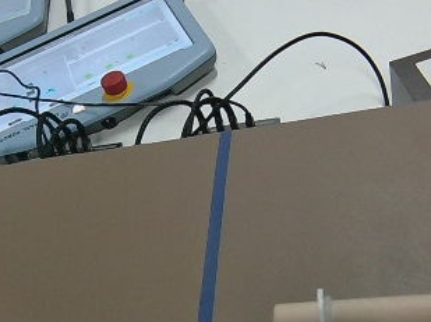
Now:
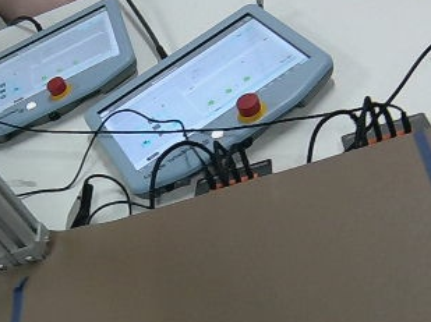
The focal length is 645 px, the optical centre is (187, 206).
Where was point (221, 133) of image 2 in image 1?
[81, 108]
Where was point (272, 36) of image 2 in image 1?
[170, 18]
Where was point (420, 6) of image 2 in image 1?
[329, 7]
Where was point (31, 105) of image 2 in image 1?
out of view
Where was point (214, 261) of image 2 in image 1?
out of view
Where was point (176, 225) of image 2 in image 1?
out of view
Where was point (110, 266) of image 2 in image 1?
out of view
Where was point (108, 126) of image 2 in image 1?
out of view
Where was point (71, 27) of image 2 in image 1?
out of view
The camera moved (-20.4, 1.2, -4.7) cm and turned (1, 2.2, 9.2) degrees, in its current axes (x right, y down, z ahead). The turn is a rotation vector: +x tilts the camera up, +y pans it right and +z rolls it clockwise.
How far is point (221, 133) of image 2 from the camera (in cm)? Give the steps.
Same point in image 1: (81, 108)
Lens distortion: small
Without the rotation = (81, 108) rotated by (-1, -2.2, -9.2) degrees = (42, 139)
Parallax in x = 42 - 221 = -179 px
Pixels from centre = 42 - 187 = -145 px
Depth = (focal length · move right - pixels from centre · move ahead) / parallax = (645 · (-20.4) - (-145) · (-4.7)) / (-179) = (-13158 - 681.5) / (-179) = -13839.5 / (-179) = 77.3 cm
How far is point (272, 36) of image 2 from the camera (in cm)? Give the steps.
Same point in image 1: (170, 18)
Lens distortion: small
Without the rotation = (170, 18) rotated by (-1, -2.2, -9.2) degrees = (117, 37)
Parallax in x = 117 - 272 = -155 px
Pixels from centre = 117 - 187 = -70 px
Depth = (focal length · move right - pixels from centre · move ahead) / parallax = (645 · (-20.4) - (-70) · (-4.7)) / (-155) = (-13158 - 329) / (-155) = -13487 / (-155) = 87.0 cm
